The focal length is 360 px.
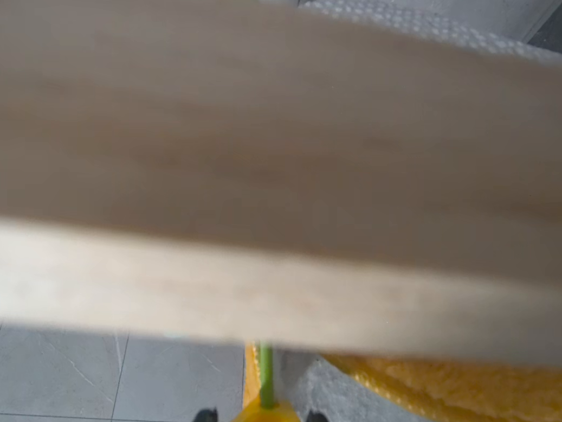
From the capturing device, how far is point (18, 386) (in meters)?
0.668

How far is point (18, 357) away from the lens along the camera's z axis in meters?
0.690

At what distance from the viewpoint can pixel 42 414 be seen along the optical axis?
654mm

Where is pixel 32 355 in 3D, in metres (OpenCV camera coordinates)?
(-0.496, 0.268, 0.697)

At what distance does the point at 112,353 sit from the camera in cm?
73.2

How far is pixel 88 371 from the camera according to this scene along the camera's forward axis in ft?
2.319

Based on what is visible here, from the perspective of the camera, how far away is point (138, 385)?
71.4 cm

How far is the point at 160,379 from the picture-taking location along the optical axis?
28.72 inches

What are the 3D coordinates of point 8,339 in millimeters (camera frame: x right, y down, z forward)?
(-548, 240, 702)

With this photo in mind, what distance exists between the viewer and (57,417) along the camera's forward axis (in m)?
0.657

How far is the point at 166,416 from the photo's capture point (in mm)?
699
